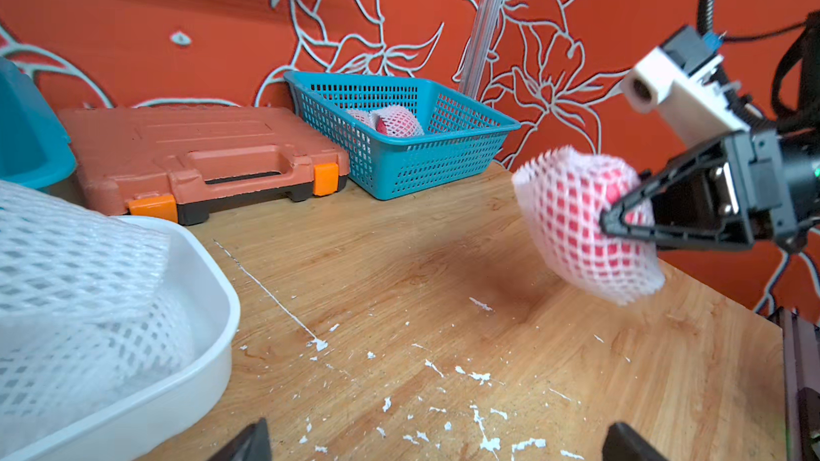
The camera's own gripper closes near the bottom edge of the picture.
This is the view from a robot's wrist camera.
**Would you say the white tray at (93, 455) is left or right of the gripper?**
Left.

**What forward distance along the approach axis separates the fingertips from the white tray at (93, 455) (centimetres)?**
Approx. 4.2 cm.

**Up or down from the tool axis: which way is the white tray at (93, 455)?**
Down.

